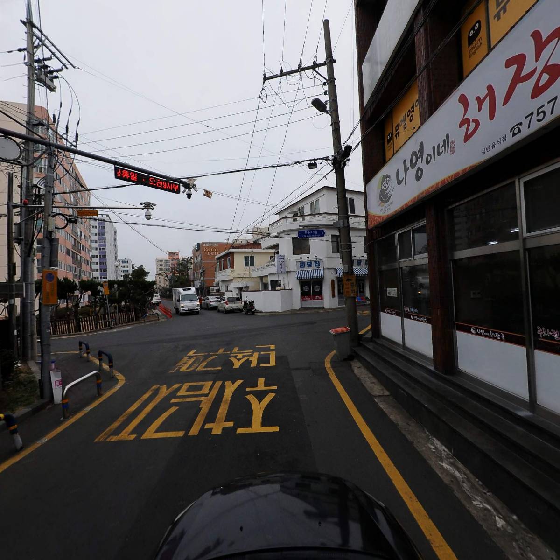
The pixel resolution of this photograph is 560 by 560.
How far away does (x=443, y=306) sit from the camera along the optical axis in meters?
5.47

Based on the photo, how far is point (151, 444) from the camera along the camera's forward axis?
4641 millimetres

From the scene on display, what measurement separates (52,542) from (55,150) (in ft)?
30.5

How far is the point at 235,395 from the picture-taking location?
21.5 feet

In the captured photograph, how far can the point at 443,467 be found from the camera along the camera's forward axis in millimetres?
3729

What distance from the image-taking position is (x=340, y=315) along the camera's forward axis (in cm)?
2053

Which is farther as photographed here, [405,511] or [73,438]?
[73,438]

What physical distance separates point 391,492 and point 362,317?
48.9ft

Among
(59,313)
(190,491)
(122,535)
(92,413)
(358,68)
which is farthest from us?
(59,313)

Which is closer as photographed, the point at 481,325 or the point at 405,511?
the point at 405,511

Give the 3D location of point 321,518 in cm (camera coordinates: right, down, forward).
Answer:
(24, 140, 186)

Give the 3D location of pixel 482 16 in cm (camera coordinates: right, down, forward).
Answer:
(321, -418, 504)

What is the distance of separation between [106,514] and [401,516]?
9.42 feet

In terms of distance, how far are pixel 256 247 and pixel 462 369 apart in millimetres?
40181

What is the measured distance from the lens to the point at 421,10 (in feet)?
19.0

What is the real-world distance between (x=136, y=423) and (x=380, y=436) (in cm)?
406

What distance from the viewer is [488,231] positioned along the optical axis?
14.7 ft

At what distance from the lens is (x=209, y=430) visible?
4.98 meters

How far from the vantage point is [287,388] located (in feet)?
22.6

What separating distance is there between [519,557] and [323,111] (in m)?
10.8

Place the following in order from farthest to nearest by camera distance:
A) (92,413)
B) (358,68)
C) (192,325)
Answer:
1. (192,325)
2. (358,68)
3. (92,413)

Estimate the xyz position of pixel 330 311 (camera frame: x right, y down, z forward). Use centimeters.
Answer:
(395, 242, 2475)

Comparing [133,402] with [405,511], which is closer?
[405,511]
